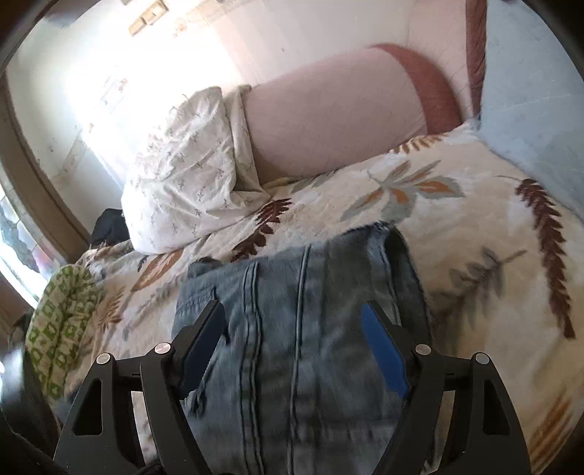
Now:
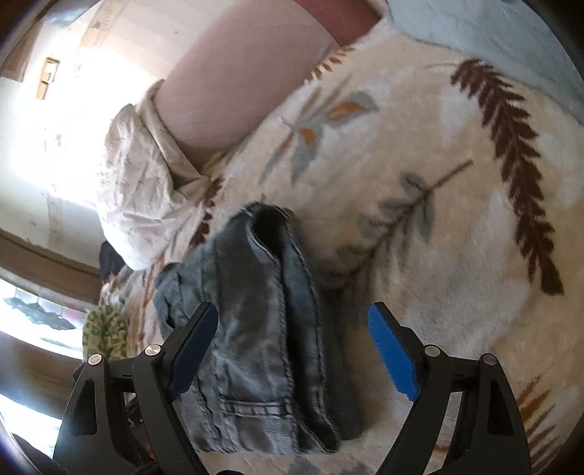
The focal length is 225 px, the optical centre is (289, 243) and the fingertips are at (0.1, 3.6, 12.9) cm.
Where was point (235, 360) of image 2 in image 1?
[339, 374]
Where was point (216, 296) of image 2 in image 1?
[319, 298]
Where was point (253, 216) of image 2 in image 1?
[387, 232]
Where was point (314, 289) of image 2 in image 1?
[429, 315]
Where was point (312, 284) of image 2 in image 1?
[425, 310]
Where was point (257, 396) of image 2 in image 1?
[358, 416]
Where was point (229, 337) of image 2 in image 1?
[329, 347]
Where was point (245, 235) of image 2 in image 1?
[365, 247]
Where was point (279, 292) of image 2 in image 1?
[395, 310]
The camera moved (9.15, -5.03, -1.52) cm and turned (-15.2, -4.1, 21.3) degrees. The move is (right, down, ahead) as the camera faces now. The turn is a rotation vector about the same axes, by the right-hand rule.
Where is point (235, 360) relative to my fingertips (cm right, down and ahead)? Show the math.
Same point in image 1: (339, 374)
Lens distortion: too large to triangulate
Estimated depth ~ 13.1 cm
Right of the camera ~ -3.6 cm
Down from the camera ~ 7.7 cm
From the fingertips = (right, down, depth) - fingertips = (-3.6, 7.7, 13.1) - (0.1, 3.6, 12.9) = (-3.7, 4.1, 0.2) cm
Is that point where the fingertips would close? no
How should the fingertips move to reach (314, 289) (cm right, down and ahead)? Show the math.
Same point in image 1: (429, 315)
Lens distortion: too large to triangulate
Estimated depth ~ 13.5 cm
Right of the camera = (x - centre x) * depth / focal length = (314 - 289) * 13.5 / 225 = 1.5 cm
Down from the camera = (y - centre y) * depth / focal length = (289 - 243) * 13.5 / 225 = 2.8 cm
From the fingertips = (right, down, depth) - fingertips = (1.5, 2.8, 13.5) - (0.1, 3.6, 12.9) = (1.4, -0.8, 0.6) cm
Is that point where the fingertips would close? maybe
